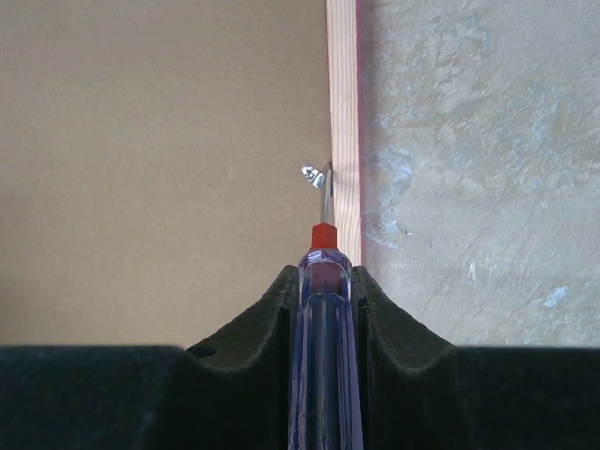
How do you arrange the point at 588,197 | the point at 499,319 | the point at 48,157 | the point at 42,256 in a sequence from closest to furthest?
the point at 588,197, the point at 499,319, the point at 48,157, the point at 42,256

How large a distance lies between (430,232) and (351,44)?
0.11 m

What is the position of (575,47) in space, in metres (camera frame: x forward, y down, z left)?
(0.191, -0.088, -0.136)

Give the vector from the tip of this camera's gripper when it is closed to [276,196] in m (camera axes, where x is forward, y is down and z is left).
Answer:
(0.093, -0.034, 0.023)

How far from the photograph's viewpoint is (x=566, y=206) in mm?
211

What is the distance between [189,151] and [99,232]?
8.7 centimetres

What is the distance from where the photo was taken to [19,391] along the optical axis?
3.4 centimetres

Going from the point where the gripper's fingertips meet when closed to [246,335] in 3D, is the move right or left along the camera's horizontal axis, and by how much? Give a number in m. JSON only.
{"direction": "left", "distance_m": 0.021}

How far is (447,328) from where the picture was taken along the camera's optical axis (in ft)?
0.81

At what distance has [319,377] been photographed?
101mm

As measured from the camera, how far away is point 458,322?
0.801ft

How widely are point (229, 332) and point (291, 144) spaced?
6.30 inches

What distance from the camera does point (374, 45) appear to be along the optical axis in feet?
0.70

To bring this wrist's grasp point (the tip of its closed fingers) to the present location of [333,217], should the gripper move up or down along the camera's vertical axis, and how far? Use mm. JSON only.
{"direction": "up", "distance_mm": 22}

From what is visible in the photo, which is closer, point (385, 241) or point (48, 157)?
point (385, 241)

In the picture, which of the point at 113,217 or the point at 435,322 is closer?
the point at 435,322

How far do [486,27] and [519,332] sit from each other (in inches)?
6.85

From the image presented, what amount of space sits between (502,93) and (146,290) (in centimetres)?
24.7

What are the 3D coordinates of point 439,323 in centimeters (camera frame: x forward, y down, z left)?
(24.7, 6.2, -8.7)

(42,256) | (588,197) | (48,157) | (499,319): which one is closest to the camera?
(588,197)

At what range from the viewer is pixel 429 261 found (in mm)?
238

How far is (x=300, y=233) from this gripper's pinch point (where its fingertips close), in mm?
98

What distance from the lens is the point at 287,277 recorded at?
0.13 meters

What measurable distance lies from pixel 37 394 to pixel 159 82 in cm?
23.3

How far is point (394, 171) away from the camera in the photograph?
22.8 centimetres

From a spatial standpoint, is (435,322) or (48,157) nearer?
(435,322)

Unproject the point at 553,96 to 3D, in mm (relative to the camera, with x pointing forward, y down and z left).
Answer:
(199, -66, -130)
